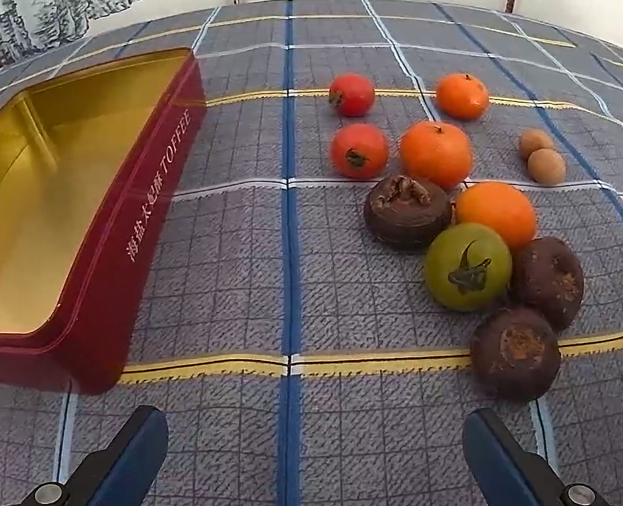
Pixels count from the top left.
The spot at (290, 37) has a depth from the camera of 0.380 m.
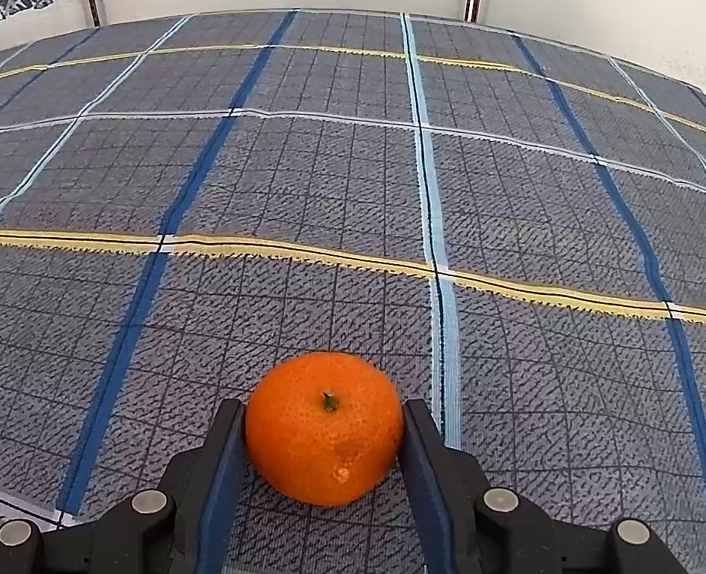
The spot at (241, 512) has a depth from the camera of 0.107 m.
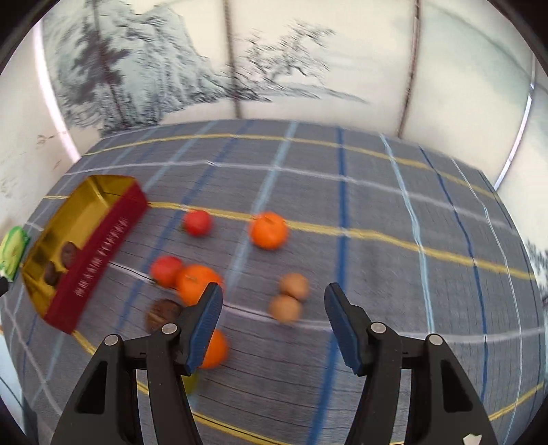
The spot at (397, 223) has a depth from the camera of 0.237 m.
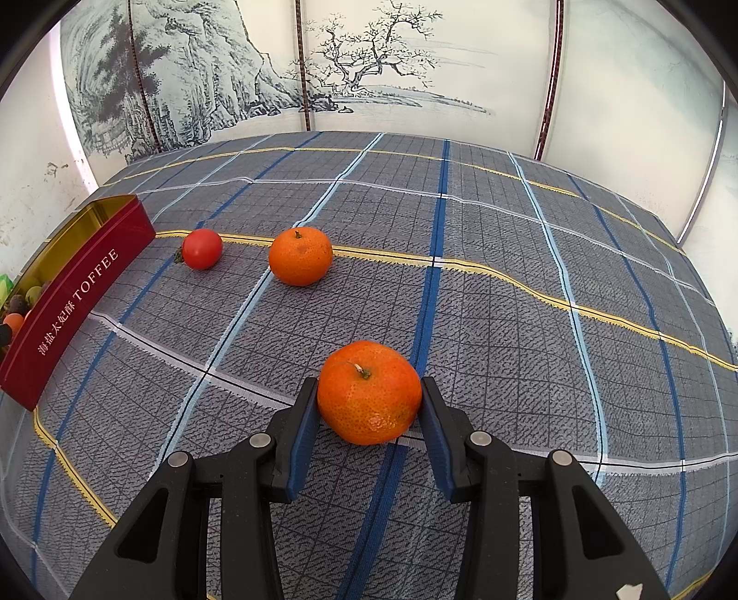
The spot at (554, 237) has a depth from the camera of 0.209 m.
